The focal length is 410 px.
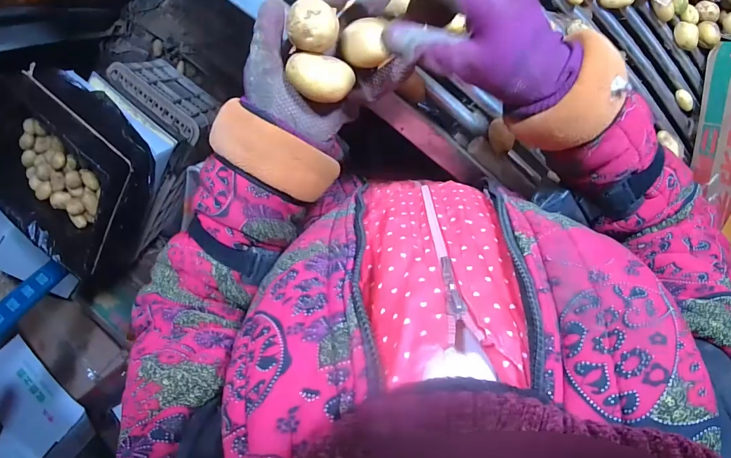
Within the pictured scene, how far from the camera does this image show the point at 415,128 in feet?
1.270

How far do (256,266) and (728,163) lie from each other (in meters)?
0.522

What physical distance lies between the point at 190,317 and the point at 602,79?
13.35 inches

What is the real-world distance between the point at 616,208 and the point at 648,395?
0.597ft

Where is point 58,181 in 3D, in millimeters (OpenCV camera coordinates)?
(-707, -90, 721)

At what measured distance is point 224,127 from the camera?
0.997 feet

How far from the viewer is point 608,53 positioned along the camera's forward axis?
0.208 meters

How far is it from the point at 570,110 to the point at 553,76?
0.080ft

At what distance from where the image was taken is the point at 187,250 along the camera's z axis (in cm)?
31.4

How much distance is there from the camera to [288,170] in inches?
12.23

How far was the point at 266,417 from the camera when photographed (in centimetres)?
16.4

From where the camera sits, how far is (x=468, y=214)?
0.259 meters

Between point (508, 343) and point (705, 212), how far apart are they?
9.17 inches

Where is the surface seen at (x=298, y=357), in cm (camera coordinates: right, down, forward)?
(-3.3, 6.2, 18.8)

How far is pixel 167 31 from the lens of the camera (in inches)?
41.69

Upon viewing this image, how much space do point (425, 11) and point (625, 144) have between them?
17.3cm

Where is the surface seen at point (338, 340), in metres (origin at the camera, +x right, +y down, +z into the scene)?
(-0.014, 0.057, 0.200)

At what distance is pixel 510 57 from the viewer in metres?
0.216
